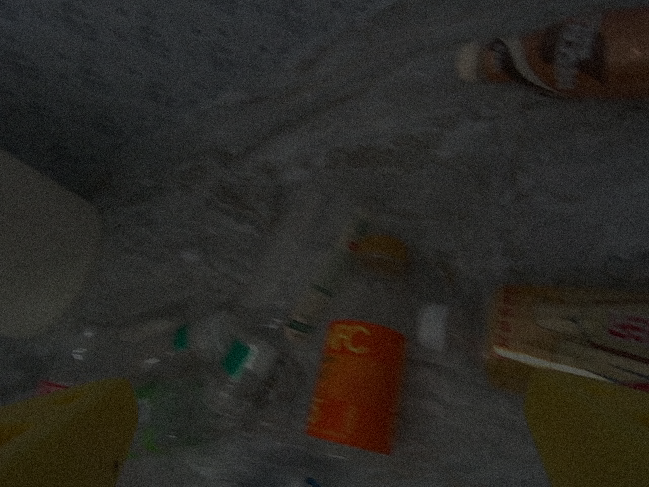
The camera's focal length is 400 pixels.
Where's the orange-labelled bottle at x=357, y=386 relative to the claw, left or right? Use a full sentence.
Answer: With respect to the fingers, the orange-labelled bottle at x=357, y=386 is located on the right.
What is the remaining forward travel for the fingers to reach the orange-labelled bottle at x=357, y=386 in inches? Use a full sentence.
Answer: In the pointing direction, the distance still to close between the jaws and the orange-labelled bottle at x=357, y=386 is 5 inches.
